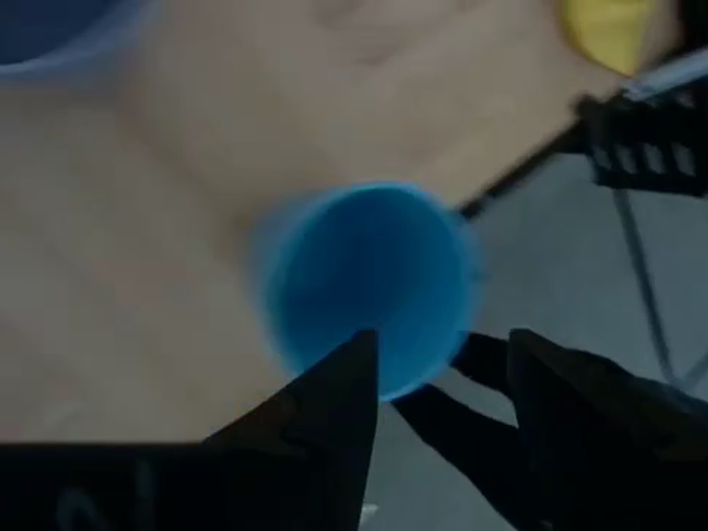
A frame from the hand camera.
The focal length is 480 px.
### Let me know the depth of the point at (x=188, y=43). Round it. Answer in a sentence.
The estimated depth of the point at (x=188, y=43) from the camera is 9in.

### Which of these is closer to the viewer: the point at (x=696, y=292) or the point at (x=155, y=269)? Answer in a sentence.
Of the point at (x=696, y=292) and the point at (x=155, y=269), the shallower in depth is the point at (x=155, y=269).

### what depth is the point at (x=15, y=37) at
Round it. Answer in a sentence.
From the look of it, the point at (x=15, y=37) is 8in from the camera.

### Farther one, the point at (x=130, y=437) or the point at (x=33, y=167)? Answer in a sentence.
Depth comparison of the point at (x=130, y=437) and the point at (x=33, y=167): the farther is the point at (x=130, y=437).

### Quick one: depth of the point at (x=21, y=350)? Round it. Answer in a sentence.
In camera coordinates, the point at (x=21, y=350) has a depth of 9in.

### I'm wondering how far the point at (x=130, y=437) is from the point at (x=33, y=167). Round it. Answer in a sentence.
The point at (x=130, y=437) lies at a distance from the point at (x=33, y=167) of about 5in.

